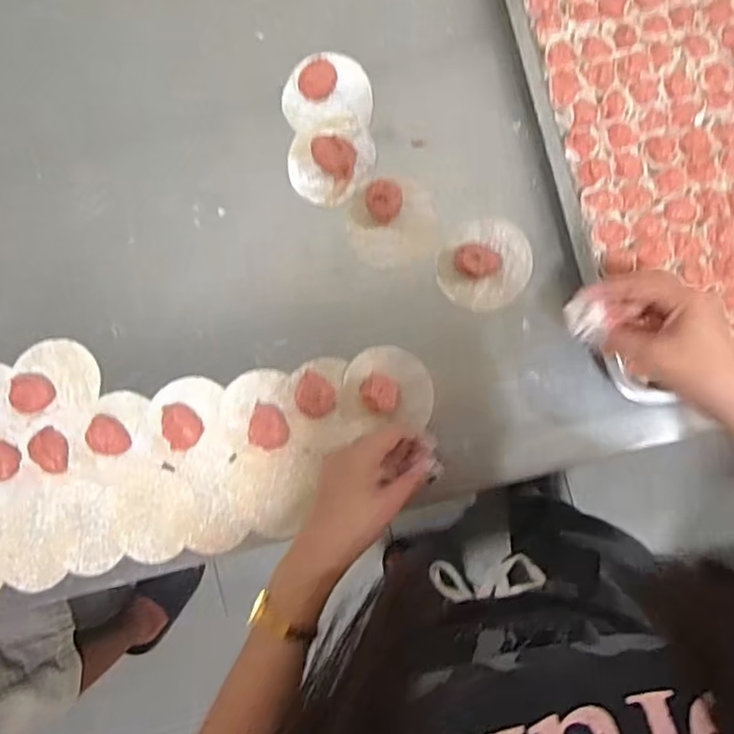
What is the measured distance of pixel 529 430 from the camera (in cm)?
55.2

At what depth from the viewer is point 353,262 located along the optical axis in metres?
0.570

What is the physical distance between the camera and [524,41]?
0.520m

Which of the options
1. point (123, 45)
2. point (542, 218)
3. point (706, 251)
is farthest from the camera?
point (123, 45)

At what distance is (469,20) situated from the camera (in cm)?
57.0

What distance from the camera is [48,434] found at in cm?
58.4

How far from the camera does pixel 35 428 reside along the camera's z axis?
1.983 ft

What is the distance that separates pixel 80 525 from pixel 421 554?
843mm

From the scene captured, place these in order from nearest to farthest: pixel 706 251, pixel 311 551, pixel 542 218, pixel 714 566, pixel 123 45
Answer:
pixel 714 566 → pixel 311 551 → pixel 706 251 → pixel 542 218 → pixel 123 45

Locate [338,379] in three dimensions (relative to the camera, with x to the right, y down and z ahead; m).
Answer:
(-0.025, 0.012, 0.564)

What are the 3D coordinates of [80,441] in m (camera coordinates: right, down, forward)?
(-0.266, 0.070, 0.601)

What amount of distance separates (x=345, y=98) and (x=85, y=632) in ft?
3.195

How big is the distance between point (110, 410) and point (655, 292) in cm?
48.3

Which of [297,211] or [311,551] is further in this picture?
[297,211]

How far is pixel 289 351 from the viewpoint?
0.569 m

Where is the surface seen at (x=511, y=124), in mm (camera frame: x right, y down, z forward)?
(134, -224, 560)

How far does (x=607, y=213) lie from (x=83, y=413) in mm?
506

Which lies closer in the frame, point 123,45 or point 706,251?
point 706,251

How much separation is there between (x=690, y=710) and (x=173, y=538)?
1.535ft

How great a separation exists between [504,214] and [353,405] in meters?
0.223

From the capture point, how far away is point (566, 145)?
20.54 inches

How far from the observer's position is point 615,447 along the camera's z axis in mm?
533

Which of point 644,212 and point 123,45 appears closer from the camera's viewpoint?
point 644,212
